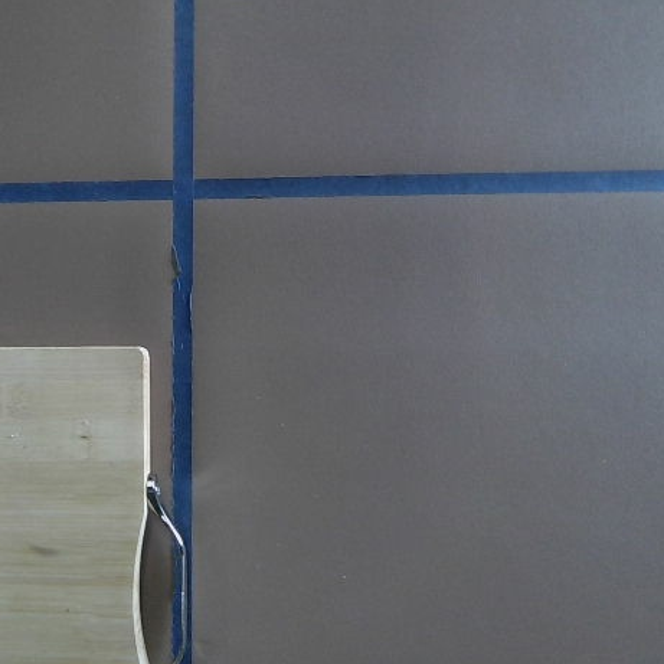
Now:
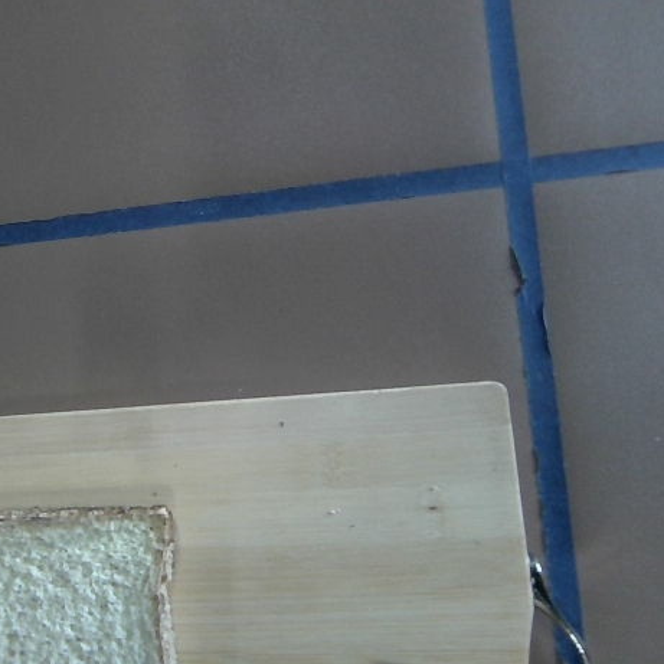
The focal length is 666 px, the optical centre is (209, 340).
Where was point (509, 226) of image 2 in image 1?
[172, 231]
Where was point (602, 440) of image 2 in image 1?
[220, 396]
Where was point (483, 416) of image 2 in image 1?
[127, 372]
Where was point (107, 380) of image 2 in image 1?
out of view
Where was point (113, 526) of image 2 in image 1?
out of view
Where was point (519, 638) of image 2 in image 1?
[135, 535]
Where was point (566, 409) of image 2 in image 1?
[197, 372]
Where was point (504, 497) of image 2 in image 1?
[136, 432]
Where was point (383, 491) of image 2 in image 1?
[51, 423]
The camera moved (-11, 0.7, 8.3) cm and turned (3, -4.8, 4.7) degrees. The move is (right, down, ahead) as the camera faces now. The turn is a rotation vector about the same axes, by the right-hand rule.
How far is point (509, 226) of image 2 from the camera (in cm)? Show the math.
Match in image 1: (172, 231)
Lens distortion: small
Corrected for the turn = (172, 231) rotated by (-3, 4.8, -4.7) degrees = (221, 268)
Shift in x = 221 − 509 = -288 px
Pixels from centre = 221 − 209 = 12 px
Depth = (focal length × move right − pixels from centre × move ahead) ÷ shift = (666 × (-11) − 12 × 8.3) ÷ (-288) = (-7326 − 99.6) ÷ (-288) = -7425.6 ÷ (-288) = 25.8 cm
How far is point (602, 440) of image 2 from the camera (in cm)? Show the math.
Match in image 1: (220, 396)
Lens distortion: small
Corrected for the turn = (220, 396) rotated by (-3, 4.8, -4.7) degrees = (282, 428)
Shift in x = 282 − 602 = -320 px
Pixels from centre = 282 − 209 = 73 px
Depth = (focal length × move right − pixels from centre × move ahead) ÷ shift = (666 × (-11) − 73 × 8.3) ÷ (-320) = (-7326 − 605.9) ÷ (-320) = -7931.9 ÷ (-320) = 24.8 cm
